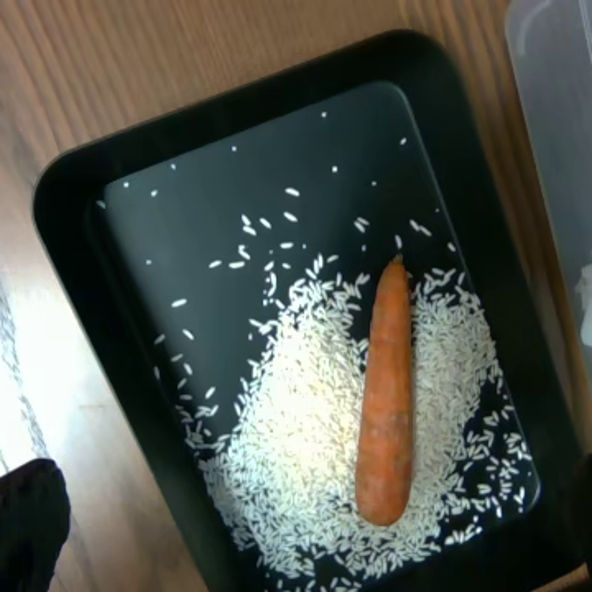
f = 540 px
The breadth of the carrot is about two centimetres.
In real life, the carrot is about twelve centimetres long.
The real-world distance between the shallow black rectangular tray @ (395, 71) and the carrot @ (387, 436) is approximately seventeen centimetres.
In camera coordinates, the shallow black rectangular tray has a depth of twenty-five centimetres.
